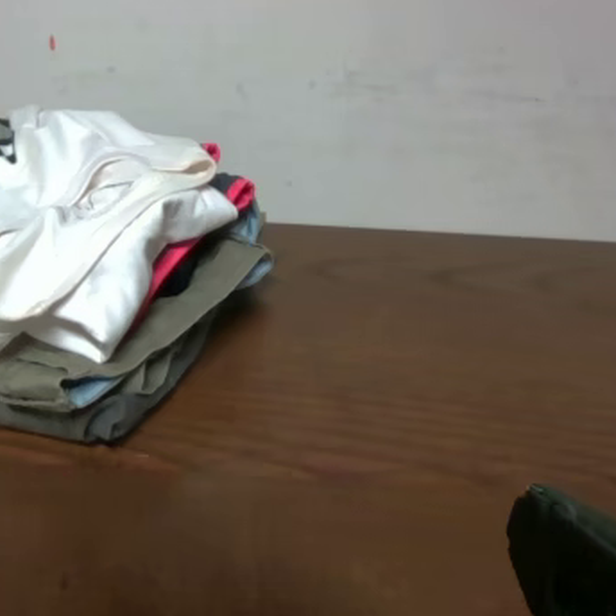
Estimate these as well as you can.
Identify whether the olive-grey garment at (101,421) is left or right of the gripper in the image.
left
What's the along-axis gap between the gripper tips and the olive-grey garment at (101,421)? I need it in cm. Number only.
18.3
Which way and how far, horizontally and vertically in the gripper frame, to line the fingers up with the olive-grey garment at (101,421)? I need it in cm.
7.4 to the left, 11.8 down
